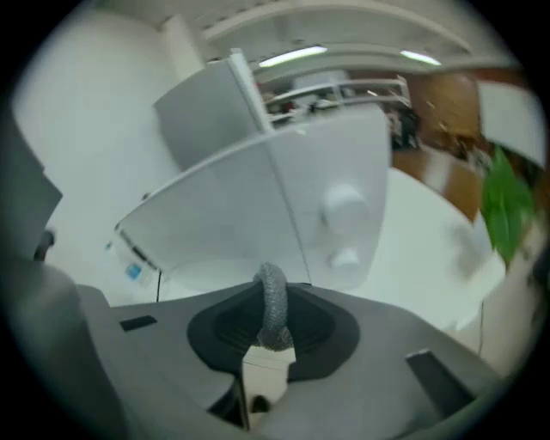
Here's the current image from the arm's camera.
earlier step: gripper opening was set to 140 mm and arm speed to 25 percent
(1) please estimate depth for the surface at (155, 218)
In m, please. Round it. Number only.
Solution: 0.15
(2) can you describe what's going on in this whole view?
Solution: it's a wide, round fisheye view of a bright indoor room with white surfaces and panels, lit from the ceiling. grey gripper parts fill the bottom, with a curved grey textured piece and a pale piece near the middle. there's something green and leafy off to the right and a brown area in the background.
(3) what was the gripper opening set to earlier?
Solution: the gripper opening was set to 140 mm.
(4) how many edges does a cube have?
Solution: a cube has 12 edges.
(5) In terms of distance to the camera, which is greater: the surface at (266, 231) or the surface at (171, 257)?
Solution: surface at (171, 257)
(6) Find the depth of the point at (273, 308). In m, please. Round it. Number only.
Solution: 0.09
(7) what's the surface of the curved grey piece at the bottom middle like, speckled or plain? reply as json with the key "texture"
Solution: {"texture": "speckled"}
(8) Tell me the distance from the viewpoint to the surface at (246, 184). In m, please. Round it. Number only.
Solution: 0.12
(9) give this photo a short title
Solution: fisheye view of a bright room
